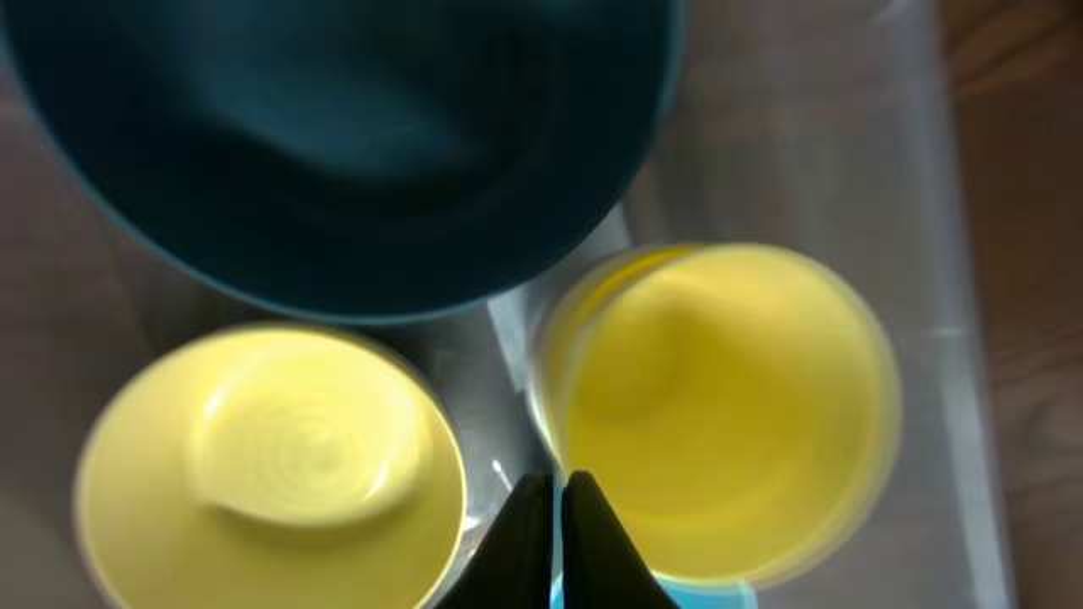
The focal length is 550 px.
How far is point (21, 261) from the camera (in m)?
0.217
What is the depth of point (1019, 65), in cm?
28.4
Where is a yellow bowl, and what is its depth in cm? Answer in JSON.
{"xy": [273, 481], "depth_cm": 22.3}
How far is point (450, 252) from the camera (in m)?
0.187
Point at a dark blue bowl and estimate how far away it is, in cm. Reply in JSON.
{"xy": [362, 153], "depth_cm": 21.0}
